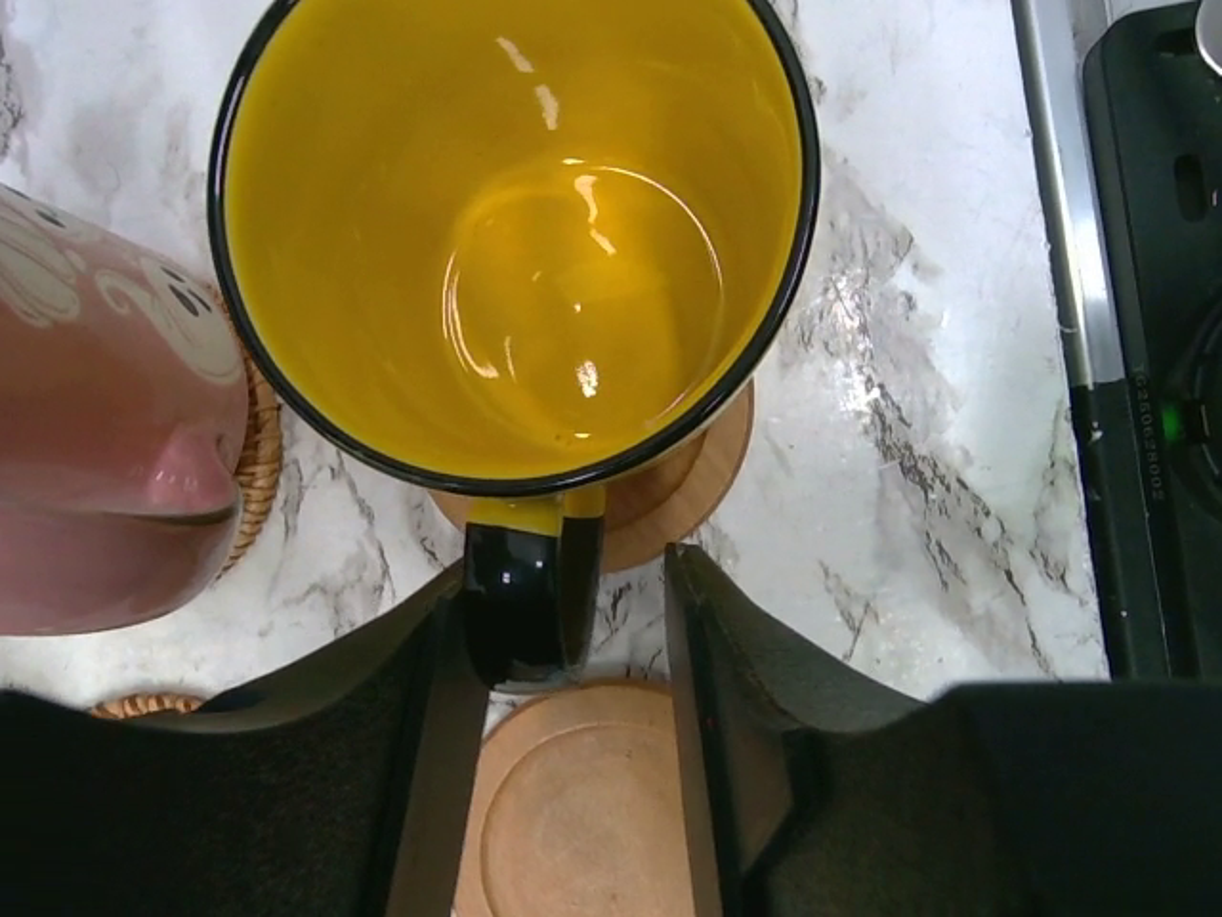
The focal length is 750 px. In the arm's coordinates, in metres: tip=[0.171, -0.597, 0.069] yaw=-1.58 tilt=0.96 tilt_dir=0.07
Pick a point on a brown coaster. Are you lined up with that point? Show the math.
Brown coaster: pixel (659, 505)
Going straight down, the gripper lands at: (581, 561)
Gap right in the picture: about 0.013 m
Gap up in the picture: about 0.013 m
Picture right, in the arm's axes = (cos(yaw), sin(yaw)) = (cos(-1.58), sin(-1.58)) = (-0.009, -1.000)
Picture up, in the arm's axes = (-sin(yaw), cos(yaw)) = (1.000, -0.009)
Move = gap right * picture right + gap up * picture up = 0.013 * (-0.009, -1.000) + 0.013 * (1.000, -0.009) = (0.013, -0.013) m
Target = tip + move = (0.171, -0.597) + (0.013, -0.013) = (0.184, -0.610) m
Distance to move = sqrt(0.013^2 + (-0.013)^2) = 0.018 m
Lined up (within 0.02 m)? 0.018 < 0.02, so yes
